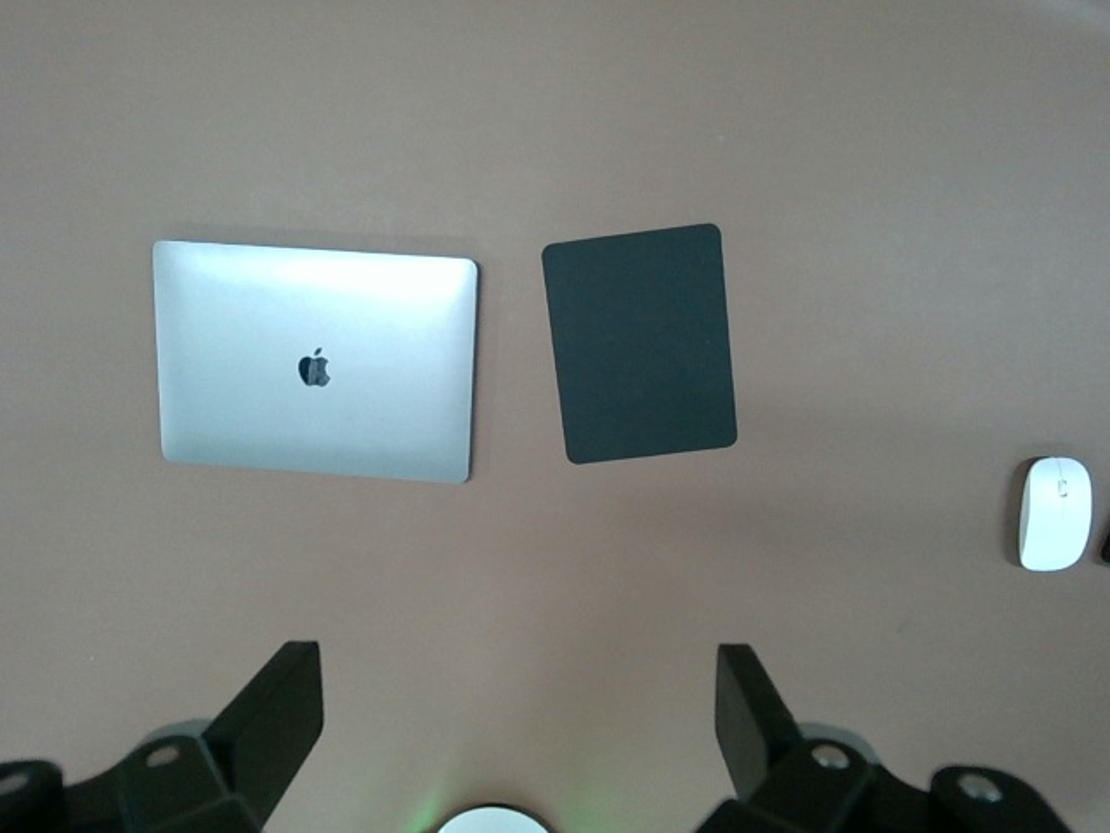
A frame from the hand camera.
Input: If this shot were printed on clear film and looked at from the front, would the silver laptop appear on the right or left of the white mouse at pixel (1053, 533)?
a) left b) right
Output: a
Input: Which appears later when sweeping across the photo from right to left, the white mouse or the silver laptop?
a) the white mouse b) the silver laptop
Output: b
